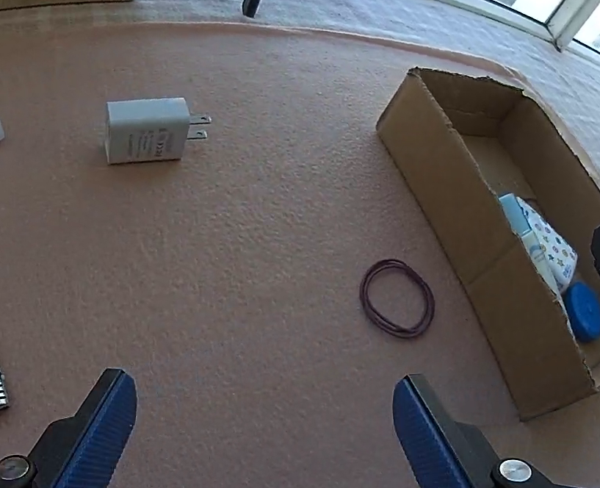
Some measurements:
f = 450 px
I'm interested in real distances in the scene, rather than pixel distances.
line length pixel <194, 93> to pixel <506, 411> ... 30.4 centimeters
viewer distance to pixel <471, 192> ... 27.6 centimeters
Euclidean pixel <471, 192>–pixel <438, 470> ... 22.7 centimeters
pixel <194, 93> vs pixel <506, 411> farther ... pixel <194, 93>
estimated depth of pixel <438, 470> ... 7.9 centimeters
